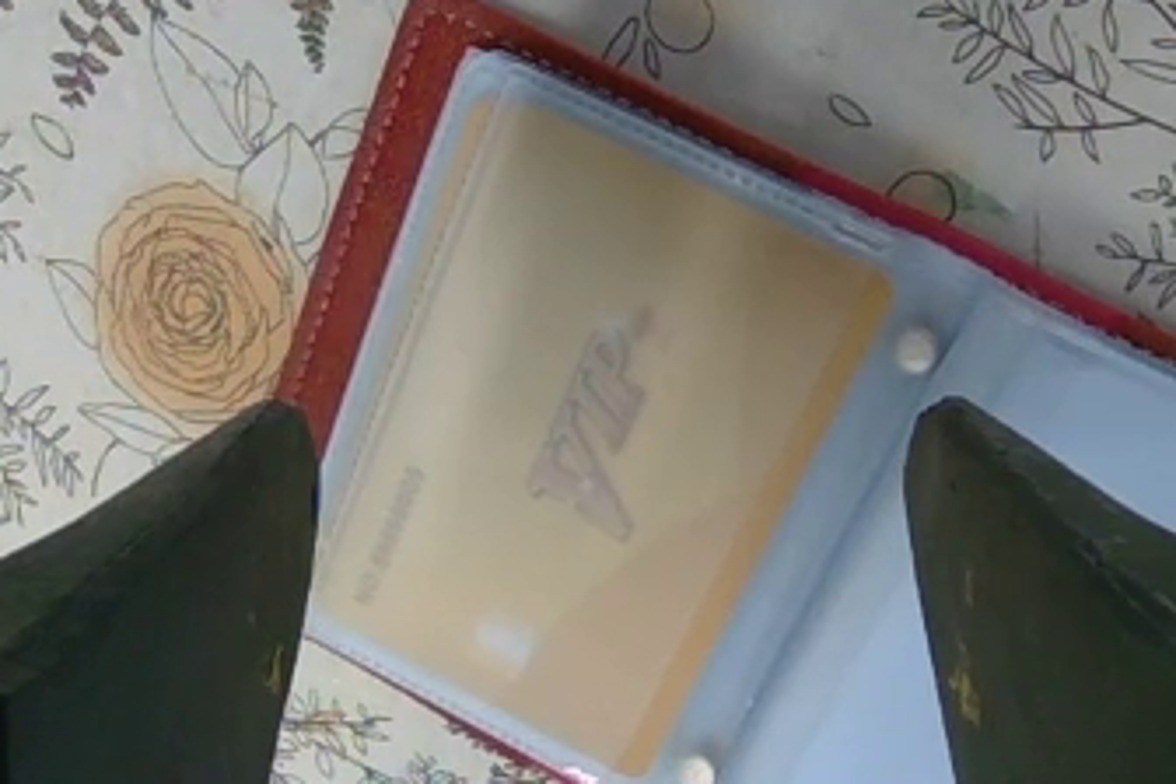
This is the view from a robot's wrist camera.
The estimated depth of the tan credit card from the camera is twenty centimetres.
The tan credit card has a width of six centimetres.
